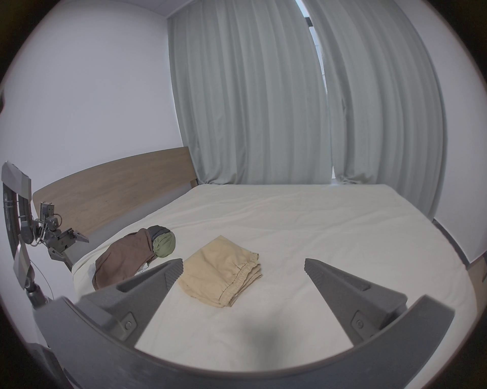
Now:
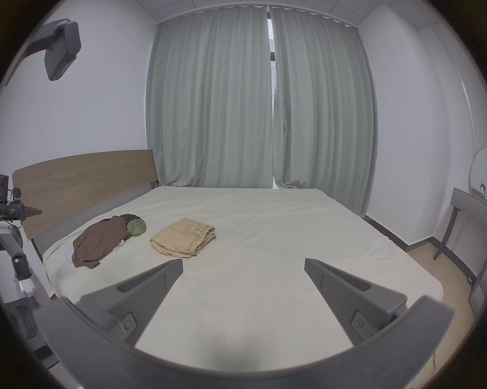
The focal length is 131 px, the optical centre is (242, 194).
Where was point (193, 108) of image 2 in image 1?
[226, 94]
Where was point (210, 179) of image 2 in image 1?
[254, 175]
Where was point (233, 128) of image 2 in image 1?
[278, 110]
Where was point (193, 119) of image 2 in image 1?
[227, 107]
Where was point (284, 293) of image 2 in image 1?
out of view
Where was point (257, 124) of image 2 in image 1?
[308, 102]
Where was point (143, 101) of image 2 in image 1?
[170, 97]
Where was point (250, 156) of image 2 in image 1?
[302, 144]
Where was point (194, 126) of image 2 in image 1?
[230, 114]
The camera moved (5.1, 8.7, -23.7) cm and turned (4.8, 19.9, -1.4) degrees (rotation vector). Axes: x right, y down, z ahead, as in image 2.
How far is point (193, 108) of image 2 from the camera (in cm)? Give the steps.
Same point in image 1: (226, 94)
Lens distortion: too large to triangulate
Depth by eye: about 124.2 cm
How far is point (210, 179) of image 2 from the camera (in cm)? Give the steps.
Same point in image 1: (254, 175)
Lens distortion: small
With the camera's turn undone = (254, 175) rotated by (-4.8, -19.9, 1.4) degrees = (208, 186)
Shift in y = 186 - 179 = 7 px, too small to triangulate
Depth by eye: about 151.3 cm
